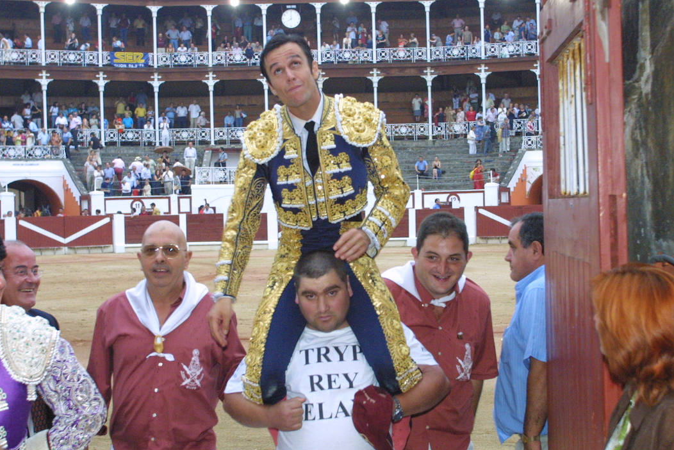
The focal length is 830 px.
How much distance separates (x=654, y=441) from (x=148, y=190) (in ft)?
65.3

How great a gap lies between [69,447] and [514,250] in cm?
186

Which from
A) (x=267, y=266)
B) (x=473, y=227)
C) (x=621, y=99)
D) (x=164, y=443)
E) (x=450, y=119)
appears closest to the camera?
(x=621, y=99)

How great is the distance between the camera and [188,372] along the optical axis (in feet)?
10.0

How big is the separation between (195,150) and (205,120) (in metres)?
3.40

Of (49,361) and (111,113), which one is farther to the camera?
(111,113)

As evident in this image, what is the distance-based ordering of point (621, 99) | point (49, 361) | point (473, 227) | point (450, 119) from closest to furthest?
point (621, 99)
point (49, 361)
point (473, 227)
point (450, 119)

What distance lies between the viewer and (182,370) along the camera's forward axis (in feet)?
9.99

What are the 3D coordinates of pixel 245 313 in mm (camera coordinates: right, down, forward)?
(-1068, 1030, 9705)

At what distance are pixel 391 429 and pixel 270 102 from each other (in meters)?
25.5

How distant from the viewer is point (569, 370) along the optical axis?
240 cm

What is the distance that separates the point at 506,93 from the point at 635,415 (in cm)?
2710

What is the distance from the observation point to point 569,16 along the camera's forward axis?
220 centimetres

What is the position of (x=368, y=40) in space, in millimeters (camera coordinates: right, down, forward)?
(1068, -6226, 27755)

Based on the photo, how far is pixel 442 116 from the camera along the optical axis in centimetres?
2619

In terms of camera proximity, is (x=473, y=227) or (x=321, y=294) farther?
(x=473, y=227)

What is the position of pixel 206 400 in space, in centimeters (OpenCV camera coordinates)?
(-48, 65, 308)

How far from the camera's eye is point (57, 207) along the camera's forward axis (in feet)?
74.1

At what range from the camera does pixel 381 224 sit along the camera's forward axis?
2642mm

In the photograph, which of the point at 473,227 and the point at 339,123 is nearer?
the point at 339,123

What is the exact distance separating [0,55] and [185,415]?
2539cm

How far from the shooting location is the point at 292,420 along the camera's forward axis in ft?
7.96

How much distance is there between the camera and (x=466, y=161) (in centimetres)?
2351
